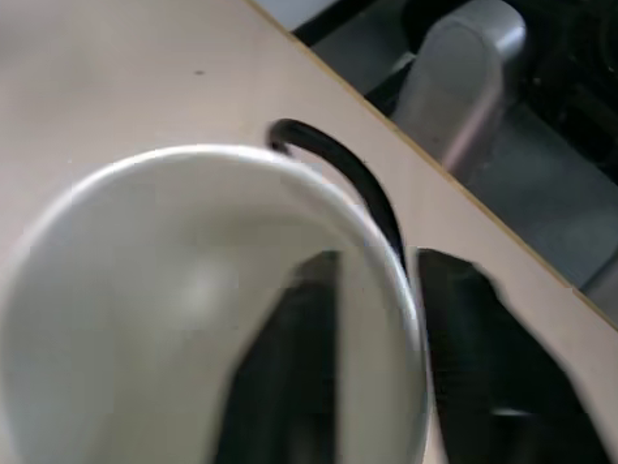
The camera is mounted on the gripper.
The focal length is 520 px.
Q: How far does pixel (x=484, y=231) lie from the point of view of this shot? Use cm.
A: Approx. 23.1 centimetres
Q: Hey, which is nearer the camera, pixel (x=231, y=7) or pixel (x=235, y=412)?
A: Pixel (x=235, y=412)
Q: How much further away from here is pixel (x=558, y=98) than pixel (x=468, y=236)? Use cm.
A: Approx. 14.9 centimetres
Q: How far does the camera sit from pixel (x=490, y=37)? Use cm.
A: Approx. 37.0 centimetres
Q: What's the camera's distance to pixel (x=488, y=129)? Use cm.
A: Approx. 41.9 centimetres
